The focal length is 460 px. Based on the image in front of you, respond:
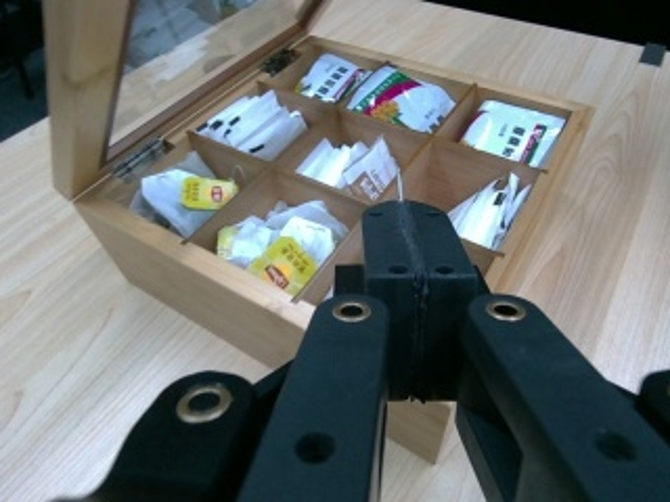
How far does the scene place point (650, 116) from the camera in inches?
15.32

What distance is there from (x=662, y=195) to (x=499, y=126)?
0.490ft

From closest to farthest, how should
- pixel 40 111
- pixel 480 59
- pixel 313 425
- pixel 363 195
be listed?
1. pixel 313 425
2. pixel 363 195
3. pixel 480 59
4. pixel 40 111

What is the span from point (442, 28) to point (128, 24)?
446mm

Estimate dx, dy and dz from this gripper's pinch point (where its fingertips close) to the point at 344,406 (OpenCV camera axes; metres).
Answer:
(-0.012, 0.024, -0.051)

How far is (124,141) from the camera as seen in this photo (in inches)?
10.49

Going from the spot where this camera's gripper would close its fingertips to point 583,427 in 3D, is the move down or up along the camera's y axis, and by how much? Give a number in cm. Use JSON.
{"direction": "down", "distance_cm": 2.4}

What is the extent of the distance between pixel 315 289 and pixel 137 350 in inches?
5.30

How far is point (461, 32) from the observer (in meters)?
0.52

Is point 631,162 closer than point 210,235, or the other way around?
point 210,235

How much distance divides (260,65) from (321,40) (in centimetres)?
6.2

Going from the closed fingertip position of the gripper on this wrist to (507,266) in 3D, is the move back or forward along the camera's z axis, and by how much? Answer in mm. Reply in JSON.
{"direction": "forward", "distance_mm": 98}

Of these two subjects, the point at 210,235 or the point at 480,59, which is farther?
the point at 480,59

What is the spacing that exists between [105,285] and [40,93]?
6.182ft

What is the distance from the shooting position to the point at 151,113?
272 millimetres

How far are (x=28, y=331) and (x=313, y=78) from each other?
254 millimetres

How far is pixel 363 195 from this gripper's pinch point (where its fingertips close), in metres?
0.17

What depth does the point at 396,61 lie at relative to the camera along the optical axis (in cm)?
33.7

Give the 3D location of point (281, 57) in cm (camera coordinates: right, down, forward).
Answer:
(-4.1, -15.0, 35.5)

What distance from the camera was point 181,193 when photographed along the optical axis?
0.27m

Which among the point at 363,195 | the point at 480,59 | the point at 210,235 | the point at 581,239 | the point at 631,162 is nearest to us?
the point at 210,235

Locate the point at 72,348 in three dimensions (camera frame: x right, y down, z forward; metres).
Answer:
(-0.158, 0.059, 0.286)

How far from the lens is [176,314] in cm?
29.5

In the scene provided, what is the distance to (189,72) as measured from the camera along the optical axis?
276 millimetres

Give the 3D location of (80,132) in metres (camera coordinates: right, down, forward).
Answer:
(-0.112, -0.052, 0.208)

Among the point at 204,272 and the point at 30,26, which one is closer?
the point at 204,272

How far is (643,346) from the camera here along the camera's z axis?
25.0cm
